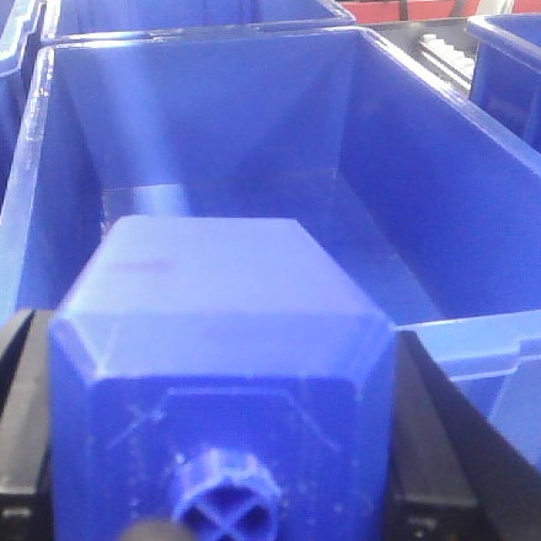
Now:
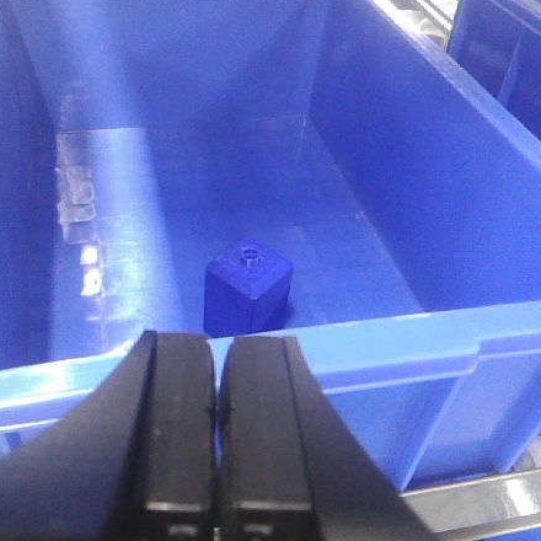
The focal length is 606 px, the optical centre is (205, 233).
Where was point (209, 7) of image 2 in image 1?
[243, 72]
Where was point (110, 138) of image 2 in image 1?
[151, 193]
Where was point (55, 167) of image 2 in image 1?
[101, 221]
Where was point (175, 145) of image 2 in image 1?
[212, 198]
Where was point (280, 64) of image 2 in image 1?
[310, 121]
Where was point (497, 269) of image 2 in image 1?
[532, 296]
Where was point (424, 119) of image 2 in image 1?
[452, 161]
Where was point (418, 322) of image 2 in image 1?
[460, 327]
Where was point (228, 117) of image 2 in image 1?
[261, 172]
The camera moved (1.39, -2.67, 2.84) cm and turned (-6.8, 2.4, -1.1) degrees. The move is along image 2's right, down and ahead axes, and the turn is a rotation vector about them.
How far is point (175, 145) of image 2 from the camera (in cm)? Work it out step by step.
Match in image 1: (212, 198)
Lens distortion: small
With the camera's turn undone = (212, 198) rotated by (6.8, -2.4, 1.1) degrees = (188, 125)
Disparity in y = 125 - 145 = -20 px
Pixels from centre = 125 - 233 = -108 px
Depth = (focal length * move down - pixels from centre * move ahead) / disparity = (606 * (-2.67) - (-108) * 2.84) / (-20) = (-1618.02 - (-306.72)) / (-20) = -1311.3 / (-20) = 65.6 cm
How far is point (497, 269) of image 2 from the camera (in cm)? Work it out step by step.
Match in image 1: (532, 296)
Lens distortion: small
With the camera's turn undone = (532, 296) rotated by (6.8, -2.4, 1.1) degrees = (498, 229)
Disparity in y = 229 - 269 = -40 px
Pixels from centre = 229 - 233 = -4 px
Depth = (focal length * move down - pixels from centre * move ahead) / disparity = (606 * (-2.67) - (-4) * 2.84) / (-40) = (-1618.02 - (-11.36)) / (-40) = -1606.66 / (-40) = 40.2 cm
